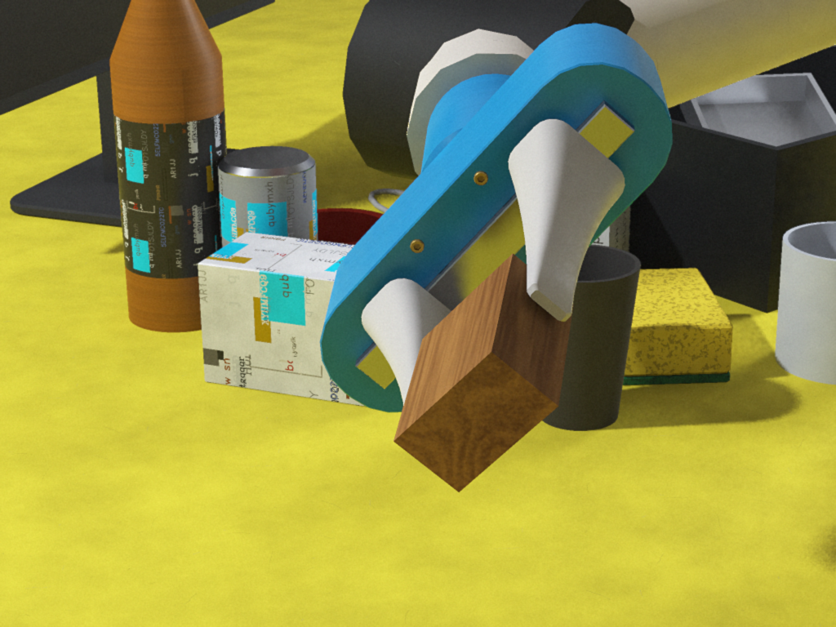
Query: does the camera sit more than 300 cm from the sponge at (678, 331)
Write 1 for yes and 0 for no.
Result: 0
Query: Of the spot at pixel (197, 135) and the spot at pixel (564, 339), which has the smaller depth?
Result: Closer: the spot at pixel (564, 339)
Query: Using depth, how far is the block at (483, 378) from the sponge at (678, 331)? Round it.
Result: About 64 cm.
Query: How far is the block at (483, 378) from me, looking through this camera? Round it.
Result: 49 cm.
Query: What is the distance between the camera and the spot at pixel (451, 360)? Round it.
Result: 51 cm from the camera.
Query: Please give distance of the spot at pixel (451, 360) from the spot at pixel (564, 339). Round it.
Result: Straight line: 4 cm.
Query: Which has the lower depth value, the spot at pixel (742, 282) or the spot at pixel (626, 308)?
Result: I'd say the spot at pixel (626, 308).
